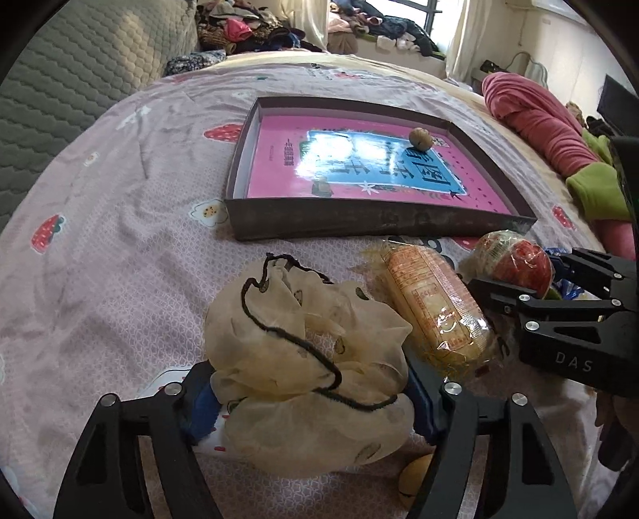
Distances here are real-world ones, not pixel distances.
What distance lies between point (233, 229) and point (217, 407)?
0.389ft

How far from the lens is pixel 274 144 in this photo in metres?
0.24

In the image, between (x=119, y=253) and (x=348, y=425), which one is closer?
(x=348, y=425)

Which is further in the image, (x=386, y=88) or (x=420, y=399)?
(x=386, y=88)

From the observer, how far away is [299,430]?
65 mm

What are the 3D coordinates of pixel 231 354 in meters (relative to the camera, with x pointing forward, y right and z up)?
(0.075, -0.028, -0.027)

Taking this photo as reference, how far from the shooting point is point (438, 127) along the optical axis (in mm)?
310

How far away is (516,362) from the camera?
0.12m

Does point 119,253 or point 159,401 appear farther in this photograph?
point 119,253

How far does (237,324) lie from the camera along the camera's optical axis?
7.9cm

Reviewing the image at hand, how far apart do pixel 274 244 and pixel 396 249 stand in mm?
80

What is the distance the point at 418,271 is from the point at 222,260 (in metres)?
0.12

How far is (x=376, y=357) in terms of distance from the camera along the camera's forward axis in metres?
0.08

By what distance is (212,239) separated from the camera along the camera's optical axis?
0.16 m

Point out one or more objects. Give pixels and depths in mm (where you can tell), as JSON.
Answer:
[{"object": "rolled pink blanket", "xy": [535, 120]}, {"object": "cream gauzy scrunchie", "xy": [304, 359], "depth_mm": 74}]

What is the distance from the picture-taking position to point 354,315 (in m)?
0.09

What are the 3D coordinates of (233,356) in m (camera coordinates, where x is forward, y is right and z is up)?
(0.075, -0.027, -0.027)

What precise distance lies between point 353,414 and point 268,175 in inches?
7.77
